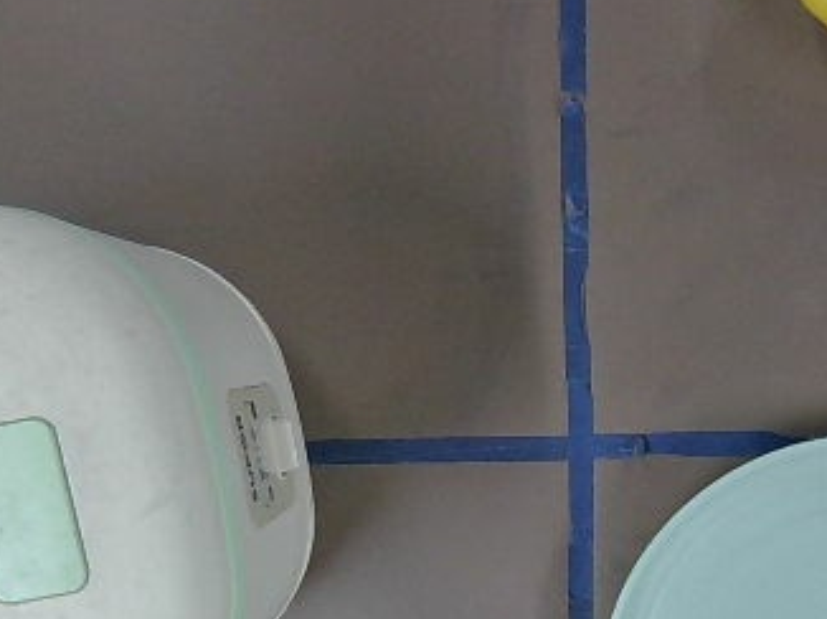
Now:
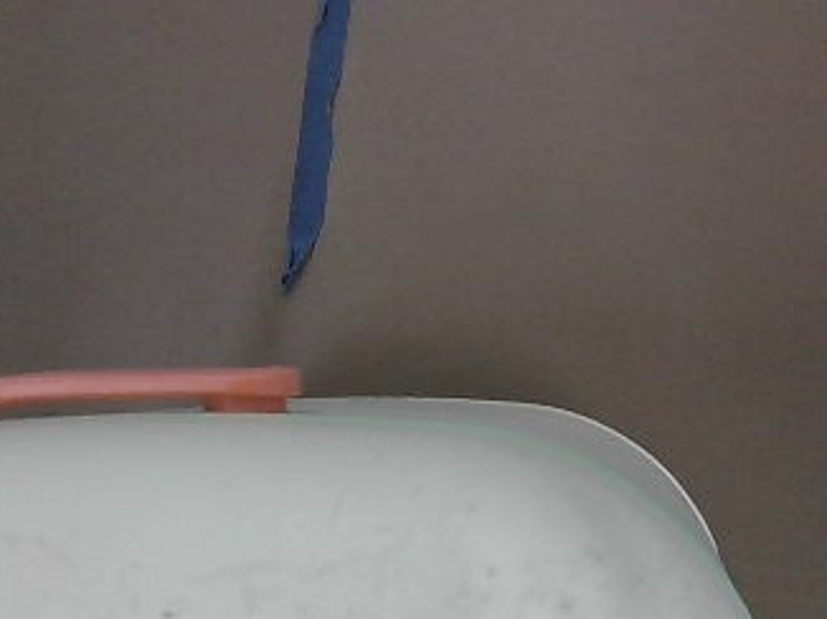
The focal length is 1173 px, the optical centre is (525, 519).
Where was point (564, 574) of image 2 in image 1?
out of view
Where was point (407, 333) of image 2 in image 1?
hidden
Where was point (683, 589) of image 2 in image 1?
[69, 257]
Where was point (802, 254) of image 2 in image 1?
[307, 116]
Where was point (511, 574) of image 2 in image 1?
out of view
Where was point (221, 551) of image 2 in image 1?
out of view
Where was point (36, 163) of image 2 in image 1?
out of view
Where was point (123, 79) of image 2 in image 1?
out of view
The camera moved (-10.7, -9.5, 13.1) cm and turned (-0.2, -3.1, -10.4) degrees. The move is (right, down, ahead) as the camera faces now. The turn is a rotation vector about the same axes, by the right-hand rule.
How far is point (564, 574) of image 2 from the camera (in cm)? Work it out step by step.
Same point in image 1: out of view, so can't triangulate
Depth ~ 16.0 cm
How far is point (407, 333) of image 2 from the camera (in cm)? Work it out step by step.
Same point in image 1: hidden, so can't triangulate
Depth ~ 34.1 cm
